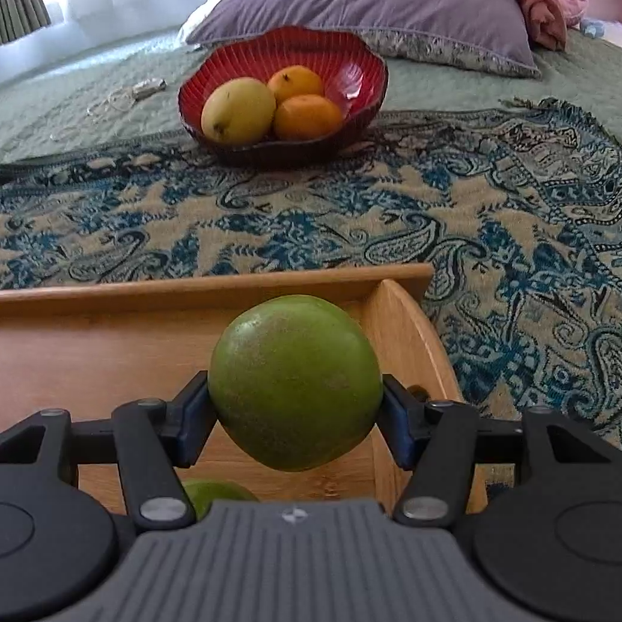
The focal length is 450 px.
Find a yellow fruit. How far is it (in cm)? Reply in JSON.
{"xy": [238, 109], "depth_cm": 39.1}
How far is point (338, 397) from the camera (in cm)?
10.9
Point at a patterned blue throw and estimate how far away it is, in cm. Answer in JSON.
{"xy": [482, 226], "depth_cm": 30.3}
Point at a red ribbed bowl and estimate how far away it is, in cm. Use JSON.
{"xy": [362, 64], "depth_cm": 43.5}
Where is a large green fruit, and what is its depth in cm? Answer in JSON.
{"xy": [295, 380], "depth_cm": 10.9}
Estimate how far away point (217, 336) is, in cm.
24.4
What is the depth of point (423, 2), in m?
0.629
